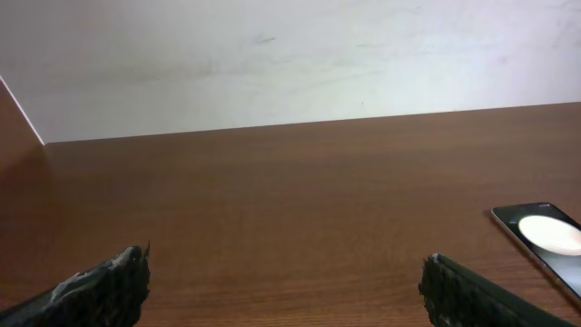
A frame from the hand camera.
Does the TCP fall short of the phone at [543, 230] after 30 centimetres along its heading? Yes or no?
No.

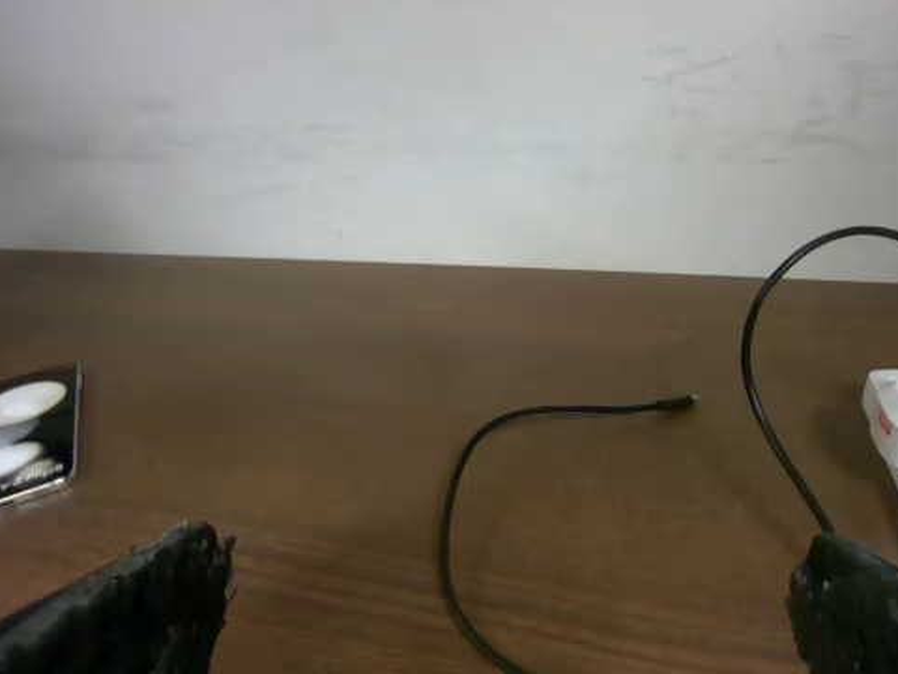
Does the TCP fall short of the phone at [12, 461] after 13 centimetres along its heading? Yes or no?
Yes.

